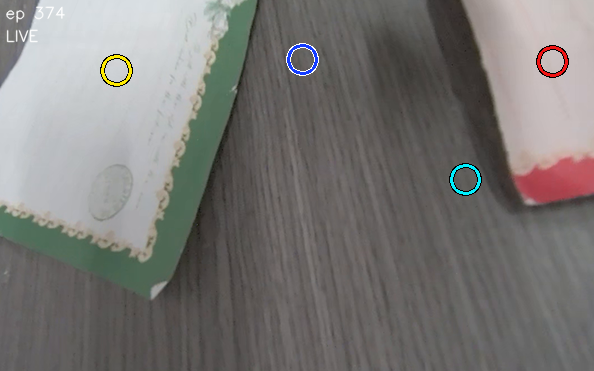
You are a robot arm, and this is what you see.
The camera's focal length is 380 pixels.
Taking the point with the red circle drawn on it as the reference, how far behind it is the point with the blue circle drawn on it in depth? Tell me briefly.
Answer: Looks like 2.1 cm.
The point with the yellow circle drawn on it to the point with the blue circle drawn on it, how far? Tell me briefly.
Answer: Close to 7.2 cm.
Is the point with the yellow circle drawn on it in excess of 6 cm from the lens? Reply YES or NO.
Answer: YES
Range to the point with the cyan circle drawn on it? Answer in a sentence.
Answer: The camera is 9.2 cm from the point with the cyan circle drawn on it.
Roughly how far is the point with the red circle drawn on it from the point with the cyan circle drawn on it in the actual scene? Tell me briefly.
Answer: About 3.2 cm, straight-line.
